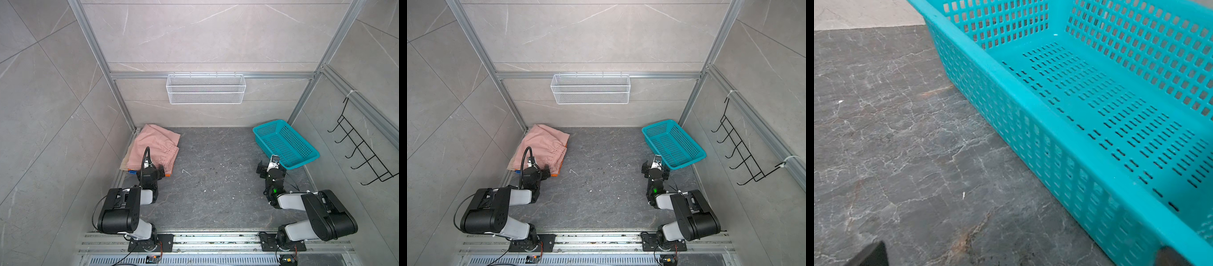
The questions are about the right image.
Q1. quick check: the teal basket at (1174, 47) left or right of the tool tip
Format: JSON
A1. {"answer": "right"}

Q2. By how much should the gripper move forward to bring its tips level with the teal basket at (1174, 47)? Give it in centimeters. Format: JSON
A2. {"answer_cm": 23.6}

